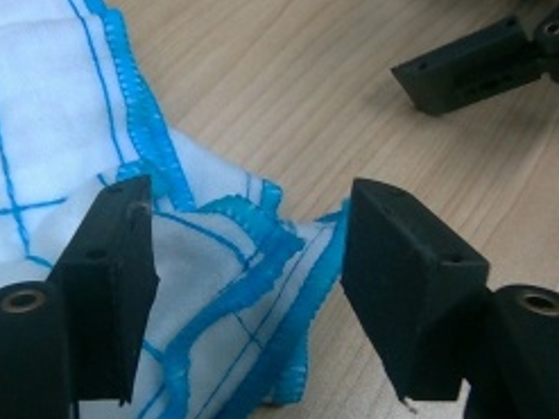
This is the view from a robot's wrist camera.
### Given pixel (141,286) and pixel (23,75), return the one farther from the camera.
pixel (23,75)

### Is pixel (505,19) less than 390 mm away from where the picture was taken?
yes

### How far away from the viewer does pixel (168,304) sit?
112 mm

